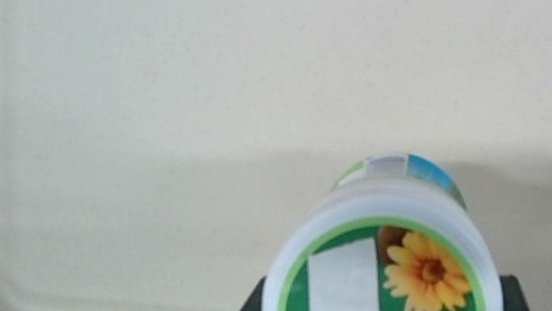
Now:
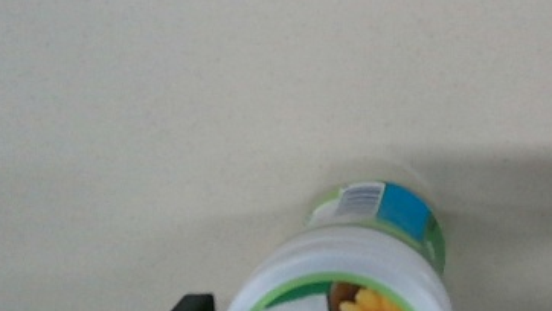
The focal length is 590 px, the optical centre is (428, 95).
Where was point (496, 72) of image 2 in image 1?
[454, 33]
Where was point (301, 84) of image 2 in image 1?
[303, 29]
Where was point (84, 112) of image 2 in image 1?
[137, 36]
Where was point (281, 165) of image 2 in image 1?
[283, 90]
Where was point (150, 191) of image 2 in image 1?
[182, 101]
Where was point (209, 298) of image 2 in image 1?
on the gripper
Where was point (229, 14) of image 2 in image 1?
out of view
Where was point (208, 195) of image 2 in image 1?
[225, 109]
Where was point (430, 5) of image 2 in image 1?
out of view
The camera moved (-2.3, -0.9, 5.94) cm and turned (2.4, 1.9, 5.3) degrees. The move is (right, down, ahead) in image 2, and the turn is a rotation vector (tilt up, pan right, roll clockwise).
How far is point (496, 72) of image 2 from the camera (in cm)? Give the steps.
Match in image 1: (454, 33)
Lens distortion: small
With the camera's turn undone = (454, 33) rotated by (-2.4, -1.9, -5.3) degrees = (430, 57)
Disparity in x = 430 - 496 = -66 px
Pixels from centre = 430 - 428 = 2 px
Depth = (focal length · move right - pixels from centre · move ahead) / disparity = (590 · (-2.3) - 2 · 5.94) / (-66) = (-1357 - 11.88) / (-66) = -1368.88 / (-66) = 20.7 cm
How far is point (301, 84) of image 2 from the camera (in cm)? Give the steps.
Match in image 1: (303, 29)
Lens distortion: small
With the camera's turn undone = (303, 29) rotated by (-2.4, -1.9, -5.3) degrees = (278, 66)
Disparity in x = 278 - 301 = -23 px
Pixels from centre = 278 - 428 = -150 px
Depth = (focal length · move right - pixels from centre · move ahead) / disparity = (590 · (-2.3) - (-150) · 5.94) / (-23) = (-1357 - (-891)) / (-23) = -466 / (-23) = 20.3 cm
